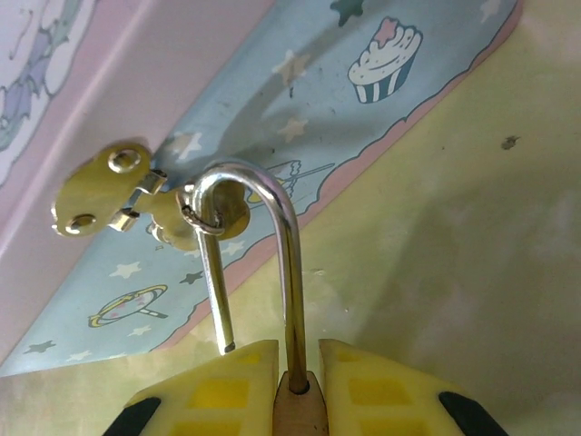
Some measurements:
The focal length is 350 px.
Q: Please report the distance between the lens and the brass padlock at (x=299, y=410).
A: 74mm
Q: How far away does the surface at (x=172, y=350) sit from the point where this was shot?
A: 142mm
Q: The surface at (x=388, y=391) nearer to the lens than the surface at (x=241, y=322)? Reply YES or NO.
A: YES
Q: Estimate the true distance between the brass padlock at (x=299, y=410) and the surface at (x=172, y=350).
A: 85mm
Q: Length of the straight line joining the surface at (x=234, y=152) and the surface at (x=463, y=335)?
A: 67mm
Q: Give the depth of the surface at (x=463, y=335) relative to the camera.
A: 82mm
